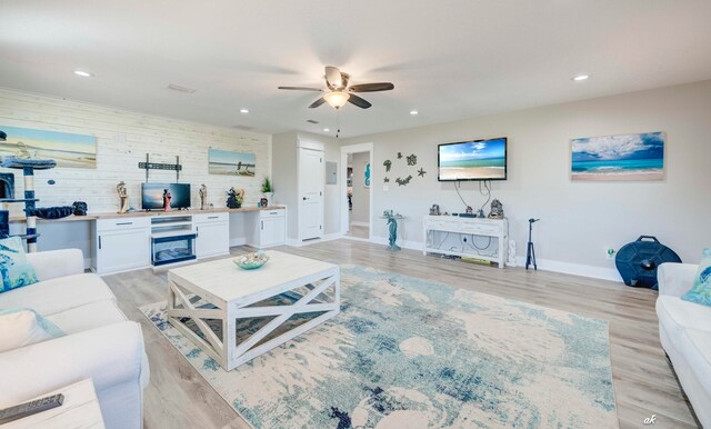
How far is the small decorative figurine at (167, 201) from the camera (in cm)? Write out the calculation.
Endpoints: (167, 189), (167, 211)
Actual span ≈ 37.4 cm
Span in pixels = 211 - 189 = 22 px
Focal length ≈ 300 px
Depth = focal length * actual span / span in pixels = 300 * 37.4 / 22 = 510.0 cm
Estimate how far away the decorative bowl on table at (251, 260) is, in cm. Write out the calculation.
Endpoints: (236, 265), (269, 257)
Actual span ≈ 30.9 cm
Span in pixels = sqrt((269 - 236)^2 + (265 - 257)^2) = 34 px
Depth = focal length * actual span / span in pixels = 300 * 30.9 / 34 = 272.6 cm
